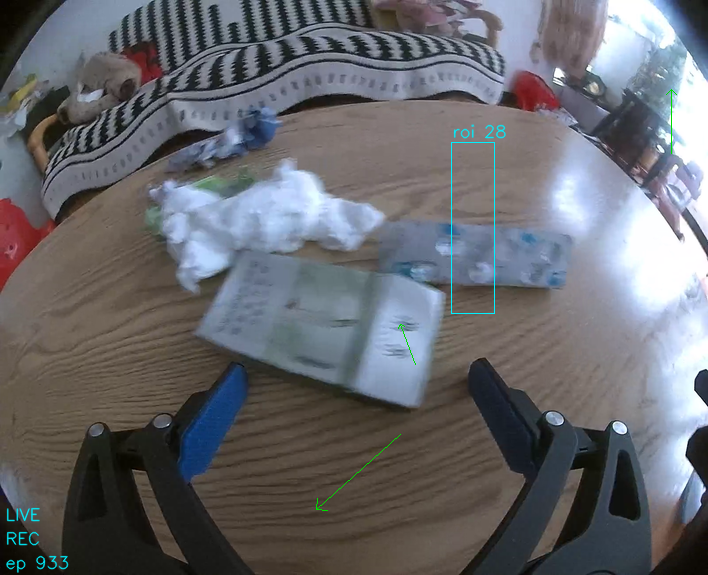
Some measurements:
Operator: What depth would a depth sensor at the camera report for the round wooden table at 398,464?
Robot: 0.094 meters.
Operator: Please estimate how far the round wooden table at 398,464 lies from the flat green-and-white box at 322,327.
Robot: 0.067 meters.
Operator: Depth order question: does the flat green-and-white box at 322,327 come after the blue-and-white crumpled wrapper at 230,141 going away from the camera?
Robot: No.
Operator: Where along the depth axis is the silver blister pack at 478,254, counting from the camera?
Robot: 0.123 meters.
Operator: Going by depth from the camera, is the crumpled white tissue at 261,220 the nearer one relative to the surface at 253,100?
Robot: Yes.
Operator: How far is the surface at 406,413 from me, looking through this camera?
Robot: 0.106 meters.
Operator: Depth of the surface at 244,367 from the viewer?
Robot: 0.117 meters.
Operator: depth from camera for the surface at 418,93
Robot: 0.630 meters.
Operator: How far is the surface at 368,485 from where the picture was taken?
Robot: 0.090 meters.
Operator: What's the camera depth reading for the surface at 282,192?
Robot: 0.132 meters.
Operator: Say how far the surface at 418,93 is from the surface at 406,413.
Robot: 0.829 meters.
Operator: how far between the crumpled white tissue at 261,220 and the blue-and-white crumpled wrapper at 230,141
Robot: 0.128 meters.
